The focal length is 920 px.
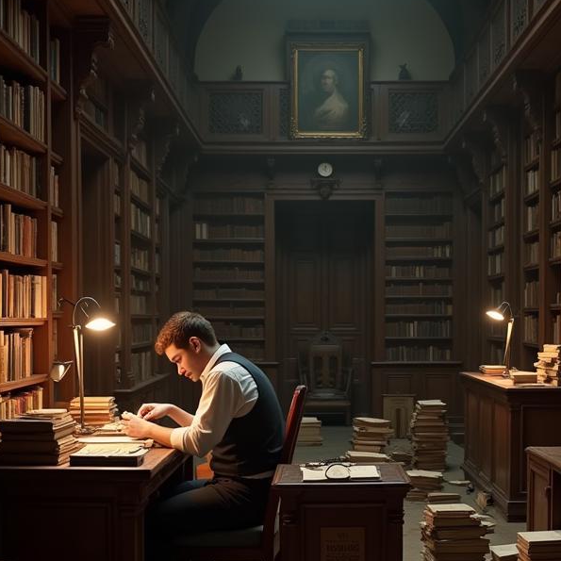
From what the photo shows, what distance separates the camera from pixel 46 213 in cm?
529

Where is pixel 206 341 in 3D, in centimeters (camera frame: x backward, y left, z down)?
(-425, 34, 28)

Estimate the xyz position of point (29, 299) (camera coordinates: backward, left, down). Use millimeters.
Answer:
(-5038, 1345, 106)

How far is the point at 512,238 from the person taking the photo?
28.4ft

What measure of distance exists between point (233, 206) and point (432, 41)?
3297 millimetres

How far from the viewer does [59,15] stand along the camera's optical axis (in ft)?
18.8

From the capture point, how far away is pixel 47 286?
521 centimetres

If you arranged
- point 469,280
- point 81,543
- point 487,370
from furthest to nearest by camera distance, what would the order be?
1. point 469,280
2. point 487,370
3. point 81,543

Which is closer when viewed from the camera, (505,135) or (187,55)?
(505,135)

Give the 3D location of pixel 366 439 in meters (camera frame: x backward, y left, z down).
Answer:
(-8.55, -0.81, 1.50)

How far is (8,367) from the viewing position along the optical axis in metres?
4.68

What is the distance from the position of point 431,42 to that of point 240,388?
8.85 metres

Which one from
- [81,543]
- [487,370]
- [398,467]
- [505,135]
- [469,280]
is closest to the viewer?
[81,543]

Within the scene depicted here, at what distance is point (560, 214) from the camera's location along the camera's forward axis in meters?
7.21

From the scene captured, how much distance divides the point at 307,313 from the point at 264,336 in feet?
3.81

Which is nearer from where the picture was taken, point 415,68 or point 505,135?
point 505,135

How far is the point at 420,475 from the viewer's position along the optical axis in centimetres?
709

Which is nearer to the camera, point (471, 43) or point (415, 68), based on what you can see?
point (471, 43)

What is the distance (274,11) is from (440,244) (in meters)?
3.65

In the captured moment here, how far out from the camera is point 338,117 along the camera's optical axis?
37.6 ft

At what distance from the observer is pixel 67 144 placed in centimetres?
571

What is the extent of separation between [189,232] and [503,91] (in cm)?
475

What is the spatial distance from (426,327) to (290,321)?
2079 mm
